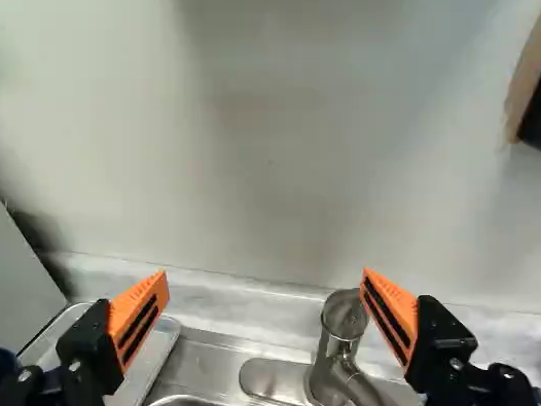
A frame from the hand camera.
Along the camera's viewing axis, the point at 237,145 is 30.4 cm out.
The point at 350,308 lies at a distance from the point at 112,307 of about 21.1 cm.
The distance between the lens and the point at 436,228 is 31.1 cm.
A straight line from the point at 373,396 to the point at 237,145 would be 28.2 cm long.
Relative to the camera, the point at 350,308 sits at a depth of 24.5 cm.
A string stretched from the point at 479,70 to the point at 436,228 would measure 17.3 cm.
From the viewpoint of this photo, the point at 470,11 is 21.2 cm away.
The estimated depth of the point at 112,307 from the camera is 12.4 cm.
